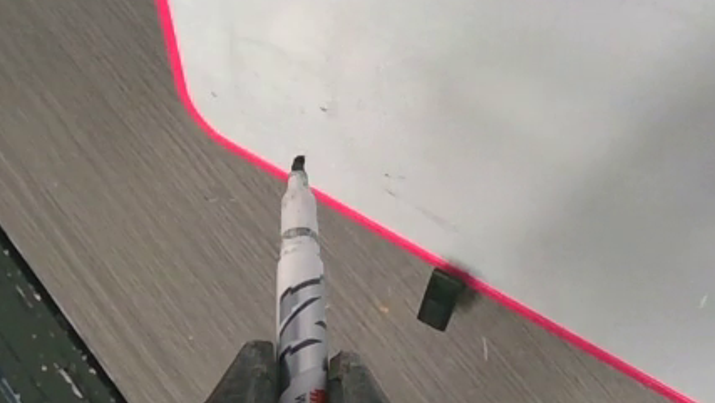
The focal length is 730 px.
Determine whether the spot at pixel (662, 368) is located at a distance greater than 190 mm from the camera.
yes
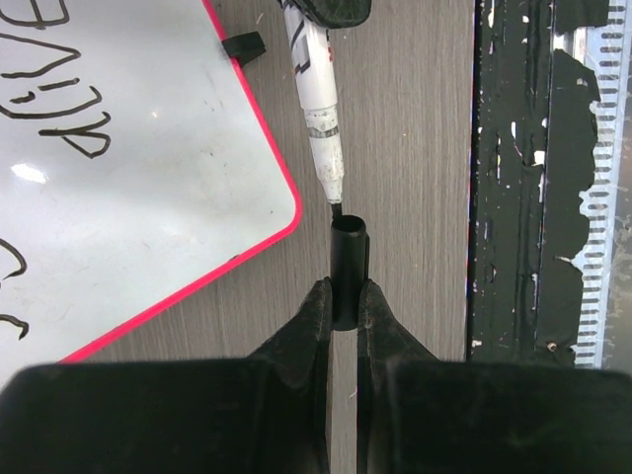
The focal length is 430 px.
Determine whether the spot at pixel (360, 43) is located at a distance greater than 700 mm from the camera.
no
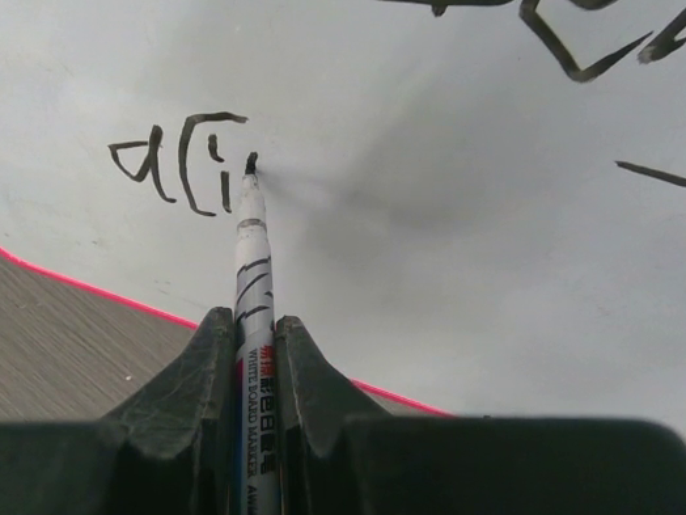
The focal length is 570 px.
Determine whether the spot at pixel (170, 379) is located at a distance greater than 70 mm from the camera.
yes
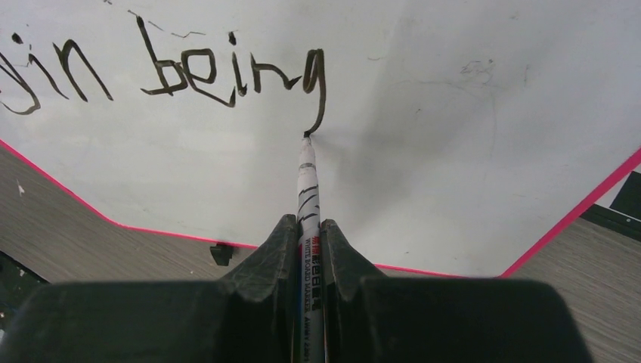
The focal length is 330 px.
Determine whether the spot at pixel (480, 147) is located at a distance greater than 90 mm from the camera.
yes
